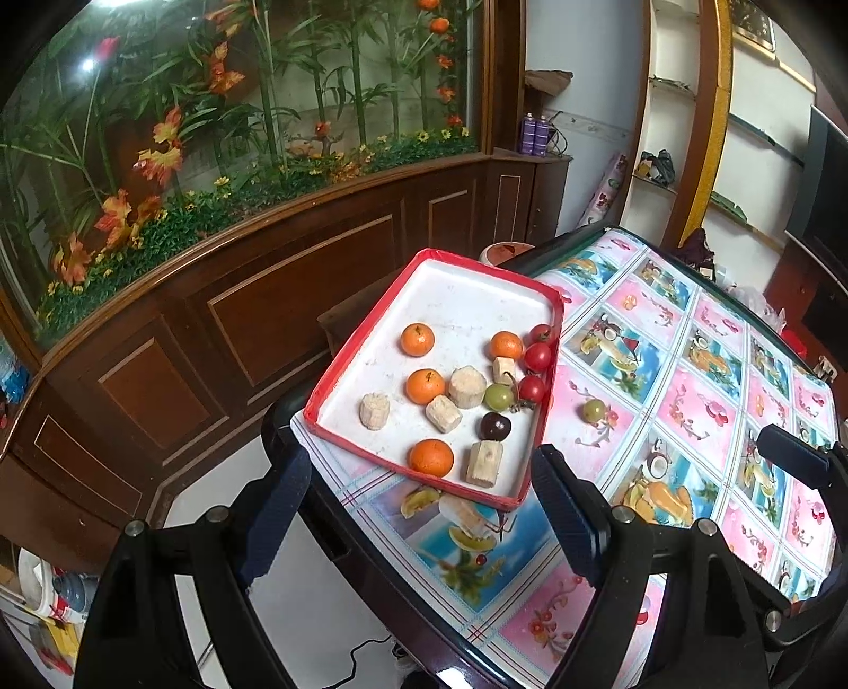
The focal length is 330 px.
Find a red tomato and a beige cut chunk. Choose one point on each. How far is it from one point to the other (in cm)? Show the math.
Red tomato: at (531, 388), depth ≈ 29.5 cm
Beige cut chunk: at (375, 405), depth ≈ 27.6 cm
Gap across the image ≈ 14.4 cm
Depth gap = 29.5 − 27.6 = 1.9 cm
Straight-line distance = √(gap across the image² + depth gap²) = √(14.4² + 1.9²) = 14.5 cm
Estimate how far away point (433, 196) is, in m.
1.12
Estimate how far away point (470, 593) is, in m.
0.19
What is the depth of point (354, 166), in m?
0.88
